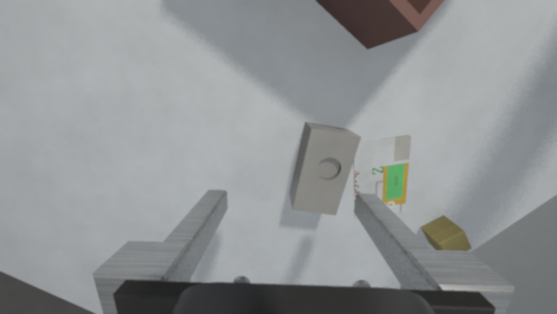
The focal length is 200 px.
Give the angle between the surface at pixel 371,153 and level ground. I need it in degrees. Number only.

0

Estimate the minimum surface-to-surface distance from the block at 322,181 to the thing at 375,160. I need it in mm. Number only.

10

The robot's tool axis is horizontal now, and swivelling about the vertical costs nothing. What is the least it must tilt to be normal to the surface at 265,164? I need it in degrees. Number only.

90

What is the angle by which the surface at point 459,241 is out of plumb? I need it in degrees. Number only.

89

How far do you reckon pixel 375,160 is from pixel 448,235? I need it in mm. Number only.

107

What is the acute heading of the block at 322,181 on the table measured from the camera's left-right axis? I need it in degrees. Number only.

80

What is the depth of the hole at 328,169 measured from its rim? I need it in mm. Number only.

4

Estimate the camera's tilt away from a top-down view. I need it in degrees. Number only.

20

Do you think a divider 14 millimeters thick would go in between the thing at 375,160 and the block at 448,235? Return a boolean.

true

